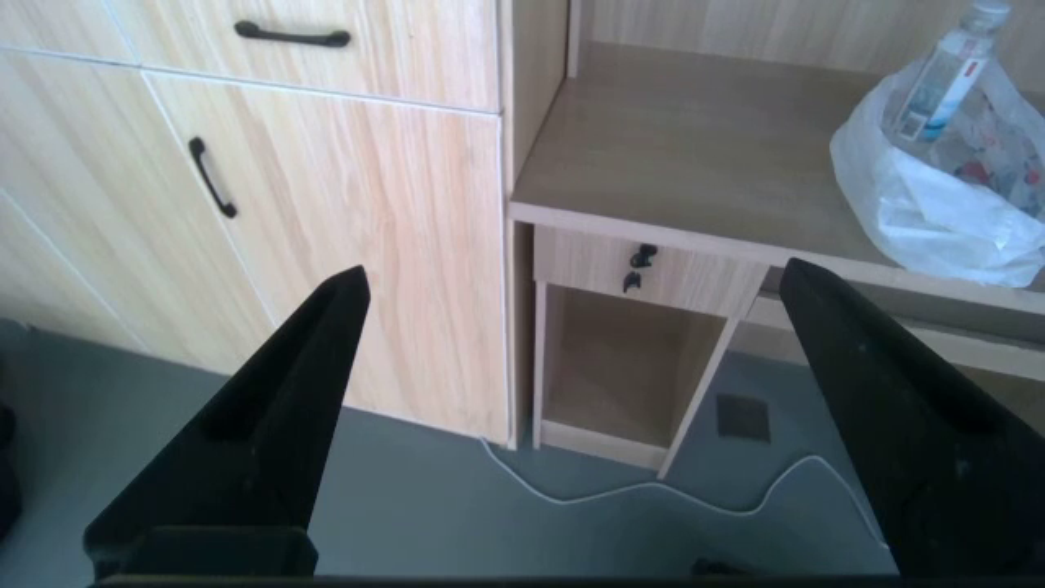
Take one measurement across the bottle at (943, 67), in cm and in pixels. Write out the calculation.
True span: about 5.0 cm
Endpoints: (928, 57), (970, 85)
Span in pixels = sqrt((970 - 928)^2 + (85 - 57)^2) = 50 px
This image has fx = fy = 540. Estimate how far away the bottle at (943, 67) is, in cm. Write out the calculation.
Distance = focal length * true span / span in pixels = 540 * 5.0 / 50 = 54.0 cm
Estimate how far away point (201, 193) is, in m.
0.68
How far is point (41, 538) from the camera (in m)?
0.91
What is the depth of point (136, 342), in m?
1.05
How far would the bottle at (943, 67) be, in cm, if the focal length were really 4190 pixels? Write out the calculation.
Distance = focal length * true span / span in pixels = 4190 * 5.0 / 50 = 419.0 cm
